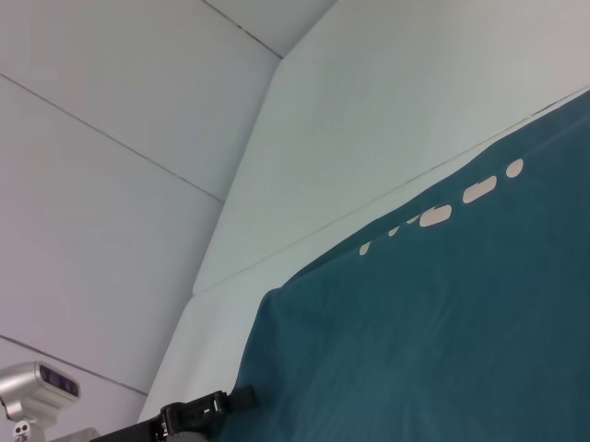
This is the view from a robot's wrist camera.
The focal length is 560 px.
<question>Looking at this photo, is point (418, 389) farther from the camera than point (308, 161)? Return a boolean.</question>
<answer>False</answer>
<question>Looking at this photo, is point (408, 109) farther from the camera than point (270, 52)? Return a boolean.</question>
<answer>False</answer>
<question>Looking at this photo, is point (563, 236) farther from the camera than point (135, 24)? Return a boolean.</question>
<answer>False</answer>
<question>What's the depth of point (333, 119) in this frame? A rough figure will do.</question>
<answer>805 mm</answer>
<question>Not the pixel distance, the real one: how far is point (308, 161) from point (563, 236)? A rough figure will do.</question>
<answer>506 mm</answer>
